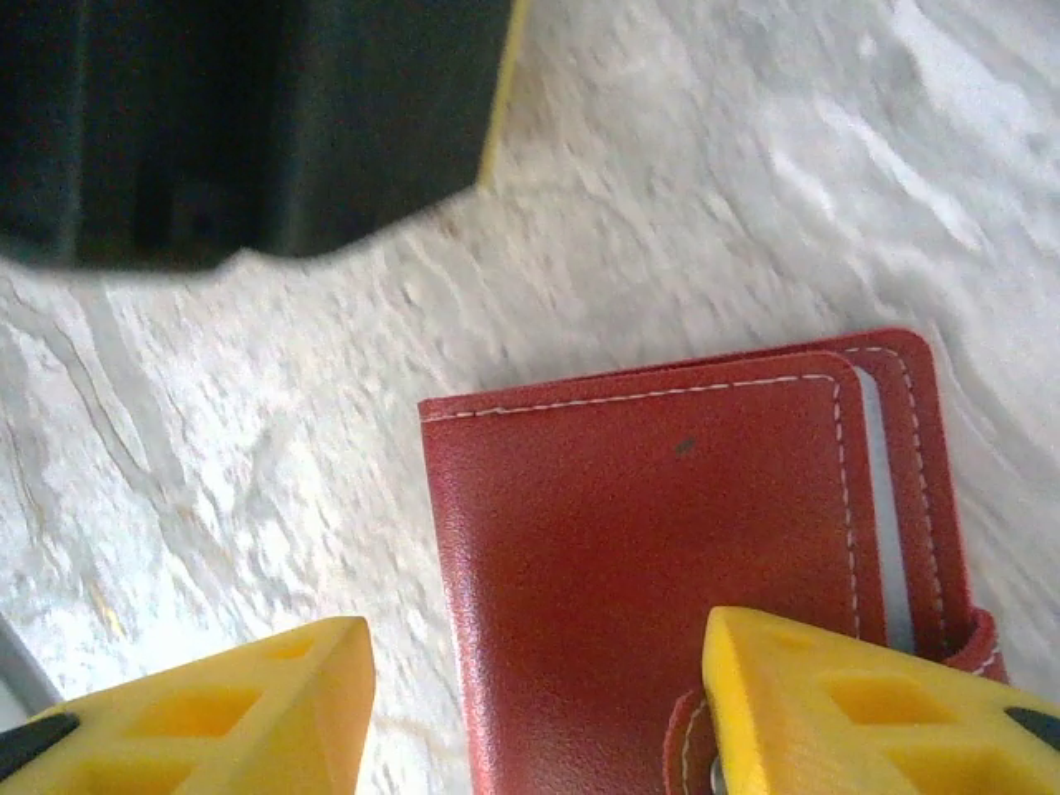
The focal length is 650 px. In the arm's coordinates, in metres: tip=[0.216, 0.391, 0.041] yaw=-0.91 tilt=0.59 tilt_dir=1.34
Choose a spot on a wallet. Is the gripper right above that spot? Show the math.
Wallet: pixel (613, 505)
Going straight down, the gripper lands at: (561, 622)
Error right in the image ≈ 0.008 m
Error up in the image ≈ 0.019 m
Image right, in the arm's axes = (cos(yaw), sin(yaw)) = (cos(-0.91), sin(-0.91)) = (0.614, -0.790)
Image up, in the arm's axes = (-sin(yaw), cos(yaw)) = (0.790, 0.614)
Move = error right × image right + error up × image up = 0.008 × (0.614, -0.790) + 0.019 × (0.790, 0.614) = (0.020, 0.005) m
Target = tip + move = (0.216, 0.391) + (0.020, 0.005) = (0.236, 0.396) m
Length of the move = √(0.020² + 0.005²) = 0.021 m
Lined up (within 0.02 m)? 0.021 ≥ 0.02, so no
